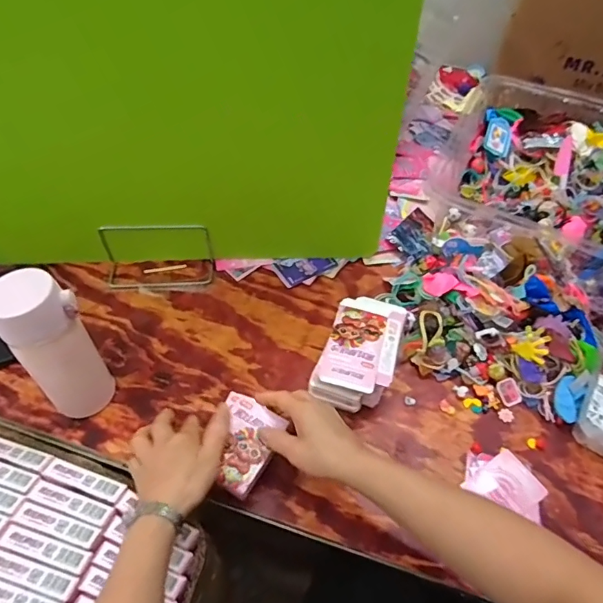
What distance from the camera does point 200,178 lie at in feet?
2.279

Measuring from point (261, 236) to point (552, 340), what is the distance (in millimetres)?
440

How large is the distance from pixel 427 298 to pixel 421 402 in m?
0.138

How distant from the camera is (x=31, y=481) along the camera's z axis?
51.4cm

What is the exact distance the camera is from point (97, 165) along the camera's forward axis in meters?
0.673

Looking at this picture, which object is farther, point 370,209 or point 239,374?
point 370,209

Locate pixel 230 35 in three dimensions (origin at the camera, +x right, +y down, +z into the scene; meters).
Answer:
(-0.083, -0.320, 0.578)

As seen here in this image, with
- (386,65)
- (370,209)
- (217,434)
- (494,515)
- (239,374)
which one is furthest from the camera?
(370,209)

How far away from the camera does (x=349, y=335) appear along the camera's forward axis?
579 mm

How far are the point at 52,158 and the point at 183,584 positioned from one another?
549 mm

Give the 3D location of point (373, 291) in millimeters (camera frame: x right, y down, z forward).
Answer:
(112, -15, 713)

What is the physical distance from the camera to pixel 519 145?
784 millimetres

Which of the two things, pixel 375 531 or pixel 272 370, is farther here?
pixel 272 370

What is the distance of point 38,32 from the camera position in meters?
0.568

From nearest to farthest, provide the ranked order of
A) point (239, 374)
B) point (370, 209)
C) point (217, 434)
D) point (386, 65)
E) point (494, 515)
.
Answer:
1. point (494, 515)
2. point (217, 434)
3. point (386, 65)
4. point (239, 374)
5. point (370, 209)

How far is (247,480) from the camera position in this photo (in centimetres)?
47.9

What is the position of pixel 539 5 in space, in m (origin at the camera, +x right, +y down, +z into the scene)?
(0.466, -0.574, 0.890)

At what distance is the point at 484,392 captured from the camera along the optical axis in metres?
0.583

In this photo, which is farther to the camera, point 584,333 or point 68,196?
point 68,196

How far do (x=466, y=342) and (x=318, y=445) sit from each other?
0.274m

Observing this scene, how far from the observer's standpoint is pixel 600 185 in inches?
29.47

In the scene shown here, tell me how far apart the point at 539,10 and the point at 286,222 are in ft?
2.249

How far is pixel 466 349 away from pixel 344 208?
10.56 inches
